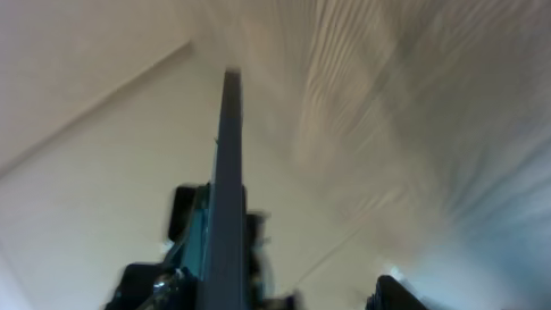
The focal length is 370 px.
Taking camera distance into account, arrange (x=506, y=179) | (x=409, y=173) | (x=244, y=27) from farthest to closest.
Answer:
(x=244, y=27), (x=409, y=173), (x=506, y=179)

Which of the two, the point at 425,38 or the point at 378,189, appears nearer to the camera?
the point at 425,38

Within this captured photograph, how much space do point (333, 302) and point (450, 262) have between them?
0.504 meters

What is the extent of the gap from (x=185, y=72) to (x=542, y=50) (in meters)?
0.918

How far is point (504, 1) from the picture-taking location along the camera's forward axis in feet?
0.505

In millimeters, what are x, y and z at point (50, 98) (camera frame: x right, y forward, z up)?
(-448, 757, 113)

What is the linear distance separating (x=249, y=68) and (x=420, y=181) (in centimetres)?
33.7

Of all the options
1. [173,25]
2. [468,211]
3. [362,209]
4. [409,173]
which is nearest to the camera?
[468,211]

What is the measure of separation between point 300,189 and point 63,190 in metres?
0.588

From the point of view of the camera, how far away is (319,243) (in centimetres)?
90.8

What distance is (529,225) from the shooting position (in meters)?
0.251

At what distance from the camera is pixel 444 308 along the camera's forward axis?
641 millimetres

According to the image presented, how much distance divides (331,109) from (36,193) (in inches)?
33.22

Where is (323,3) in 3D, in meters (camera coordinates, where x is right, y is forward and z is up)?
(0.036, 0.277, 0.114)

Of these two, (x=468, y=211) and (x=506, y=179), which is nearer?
(x=506, y=179)

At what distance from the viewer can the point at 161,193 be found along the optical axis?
3.054 ft

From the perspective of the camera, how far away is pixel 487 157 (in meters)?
0.238

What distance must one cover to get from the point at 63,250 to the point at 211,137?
0.449 metres

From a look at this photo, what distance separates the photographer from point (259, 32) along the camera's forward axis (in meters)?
0.437

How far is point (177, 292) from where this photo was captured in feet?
0.266

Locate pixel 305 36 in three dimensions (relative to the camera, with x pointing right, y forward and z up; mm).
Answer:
(28, 342, 110)

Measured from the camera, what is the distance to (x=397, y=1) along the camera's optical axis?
21.0cm

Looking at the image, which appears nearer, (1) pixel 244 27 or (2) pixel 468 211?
(2) pixel 468 211
